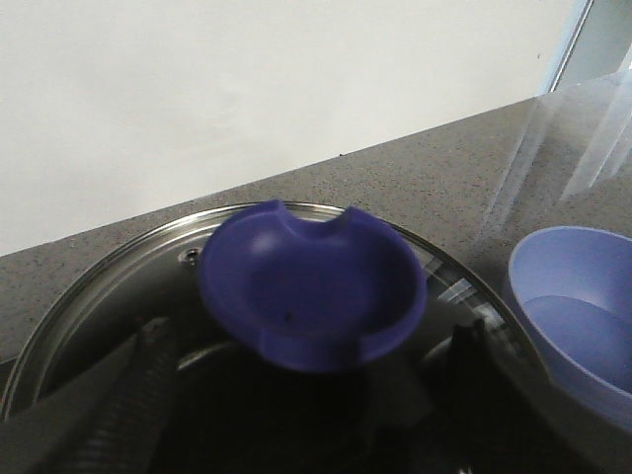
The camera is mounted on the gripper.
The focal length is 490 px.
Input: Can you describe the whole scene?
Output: A deep blue, rounded object with a notched top sits in front of or over a dark round item with a shiny metal rim. To the right is a light blue, hollow container, partly cut off by the edge of the photo. They are on a speckled grey-brown surface in front of a plain white wall.
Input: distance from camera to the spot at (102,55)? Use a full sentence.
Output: The camera sees the spot at (102,55) at a depth of 330mm.
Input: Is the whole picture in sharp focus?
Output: No, the dark shapes along the bottom edge are blurry.
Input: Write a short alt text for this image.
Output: A dark blue notched object above a dark, metal-rimmed round item on a speckled counter.
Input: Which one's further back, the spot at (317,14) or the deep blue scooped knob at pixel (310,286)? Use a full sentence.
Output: As for the spot at (317,14) and the deep blue scooped knob at pixel (310,286), the farther away is the spot at (317,14).
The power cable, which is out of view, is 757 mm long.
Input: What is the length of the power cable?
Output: The power cable is 757 mm long.
